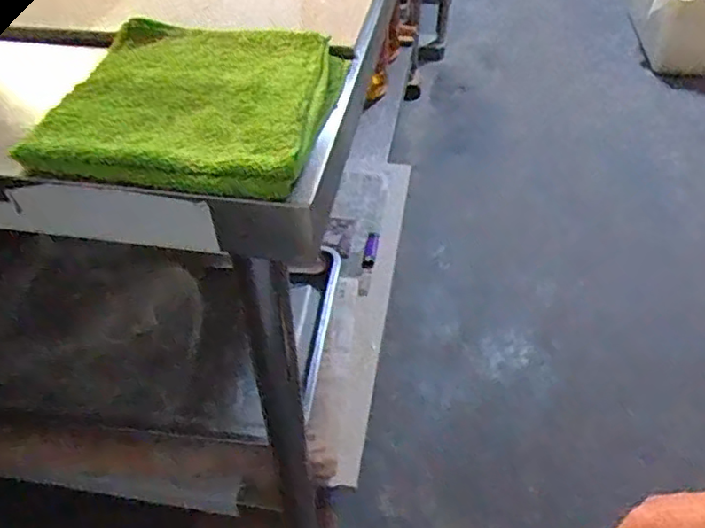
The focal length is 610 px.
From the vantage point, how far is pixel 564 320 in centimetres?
137.7

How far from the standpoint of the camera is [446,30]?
87.86 inches

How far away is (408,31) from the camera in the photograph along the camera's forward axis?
179.7 cm

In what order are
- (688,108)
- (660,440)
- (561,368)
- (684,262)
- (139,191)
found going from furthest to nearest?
(688,108), (684,262), (561,368), (660,440), (139,191)

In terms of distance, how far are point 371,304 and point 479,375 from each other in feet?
1.047

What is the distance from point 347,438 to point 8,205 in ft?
1.896

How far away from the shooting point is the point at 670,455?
114.7 cm

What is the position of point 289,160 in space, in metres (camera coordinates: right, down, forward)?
(-0.042, -0.069, 0.409)

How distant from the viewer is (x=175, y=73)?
19.29 inches

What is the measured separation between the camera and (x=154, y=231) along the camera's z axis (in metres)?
0.454

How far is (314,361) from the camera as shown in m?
0.911

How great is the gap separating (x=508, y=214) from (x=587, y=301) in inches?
12.46

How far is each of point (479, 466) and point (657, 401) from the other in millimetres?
397

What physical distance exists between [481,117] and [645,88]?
1.983 feet

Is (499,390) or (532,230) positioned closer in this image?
(499,390)

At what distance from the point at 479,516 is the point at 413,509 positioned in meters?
0.117

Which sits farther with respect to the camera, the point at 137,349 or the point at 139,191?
the point at 137,349

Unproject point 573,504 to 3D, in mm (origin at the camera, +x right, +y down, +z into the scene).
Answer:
(392, 428, 1091)

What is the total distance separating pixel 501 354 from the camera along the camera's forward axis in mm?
1311

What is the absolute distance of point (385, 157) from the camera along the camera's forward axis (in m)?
1.403

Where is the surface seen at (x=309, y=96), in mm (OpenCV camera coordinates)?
(-34, -130, 473)

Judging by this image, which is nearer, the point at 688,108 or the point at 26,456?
the point at 26,456

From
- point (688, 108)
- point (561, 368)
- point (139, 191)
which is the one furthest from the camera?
point (688, 108)
